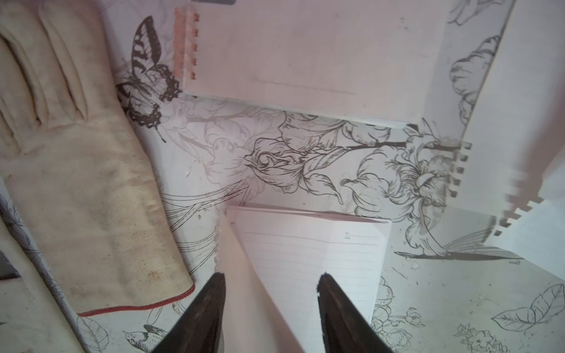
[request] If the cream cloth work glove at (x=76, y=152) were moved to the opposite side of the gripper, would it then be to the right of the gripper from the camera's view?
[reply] yes
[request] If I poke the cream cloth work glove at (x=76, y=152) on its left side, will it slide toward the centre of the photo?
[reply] yes
